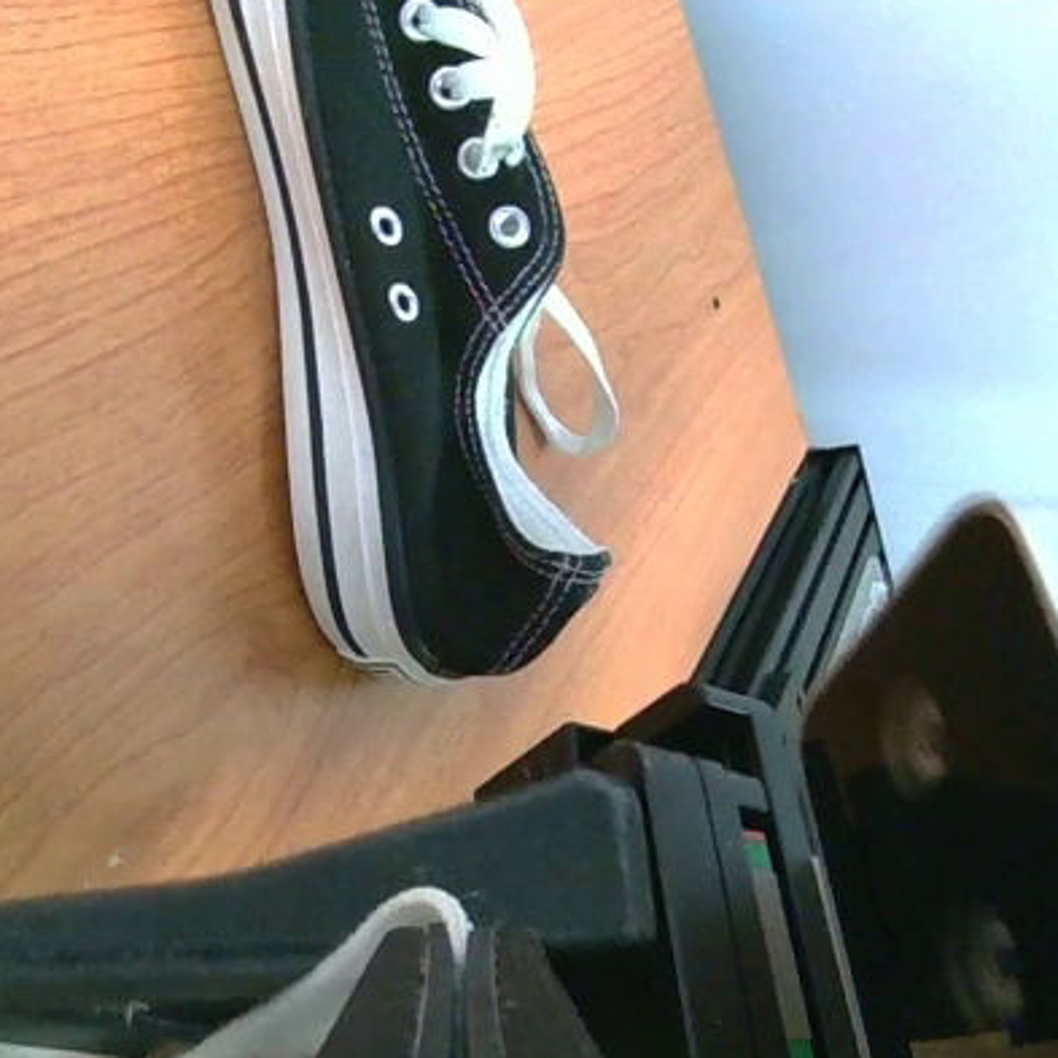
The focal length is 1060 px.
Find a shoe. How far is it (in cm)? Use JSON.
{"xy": [383, 76], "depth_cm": 24.3}
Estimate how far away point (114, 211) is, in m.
0.218
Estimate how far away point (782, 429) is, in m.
0.543
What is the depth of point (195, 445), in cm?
23.0
